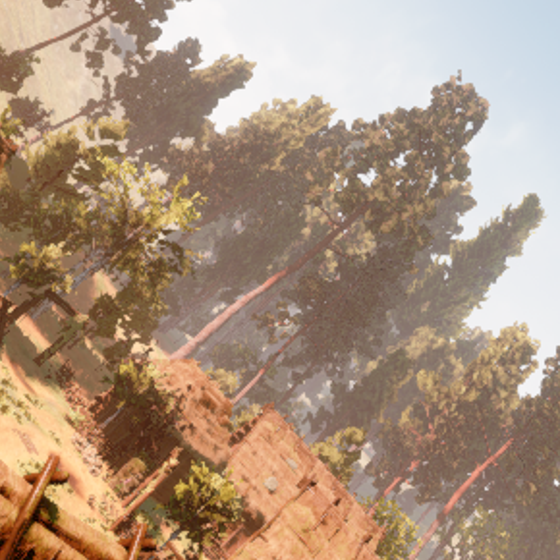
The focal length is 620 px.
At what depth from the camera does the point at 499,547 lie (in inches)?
3082

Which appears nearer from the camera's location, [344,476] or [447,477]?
[344,476]

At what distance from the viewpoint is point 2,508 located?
27.0 ft

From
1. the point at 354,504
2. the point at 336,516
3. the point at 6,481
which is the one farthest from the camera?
the point at 354,504

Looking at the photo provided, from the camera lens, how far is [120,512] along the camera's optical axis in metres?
36.0

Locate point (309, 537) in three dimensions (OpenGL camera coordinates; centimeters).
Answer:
(162, -1003, -2809)

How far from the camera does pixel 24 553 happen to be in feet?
27.5

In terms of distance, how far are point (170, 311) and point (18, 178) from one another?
1179 inches

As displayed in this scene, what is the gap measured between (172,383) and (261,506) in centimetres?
996

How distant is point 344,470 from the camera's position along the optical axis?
64.2 m

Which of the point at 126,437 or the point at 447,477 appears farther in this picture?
the point at 447,477

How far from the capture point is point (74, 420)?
3965 centimetres

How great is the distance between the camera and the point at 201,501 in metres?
32.2

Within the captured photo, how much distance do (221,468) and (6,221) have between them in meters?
23.6

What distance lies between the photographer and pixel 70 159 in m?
57.2

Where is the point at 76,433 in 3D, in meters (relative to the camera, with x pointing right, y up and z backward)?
(-10.39, -7.57, -38.46)

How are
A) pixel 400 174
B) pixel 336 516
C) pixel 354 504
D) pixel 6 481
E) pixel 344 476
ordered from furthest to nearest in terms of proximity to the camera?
pixel 400 174
pixel 344 476
pixel 354 504
pixel 336 516
pixel 6 481

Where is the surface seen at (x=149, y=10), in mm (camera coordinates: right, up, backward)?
(-13775, 29238, -65382)

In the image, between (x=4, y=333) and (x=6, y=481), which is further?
(x=4, y=333)

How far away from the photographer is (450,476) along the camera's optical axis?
79837mm

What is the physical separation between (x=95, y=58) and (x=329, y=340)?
145 feet

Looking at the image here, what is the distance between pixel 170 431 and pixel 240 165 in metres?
44.7

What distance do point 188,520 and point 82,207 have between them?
83.4 ft
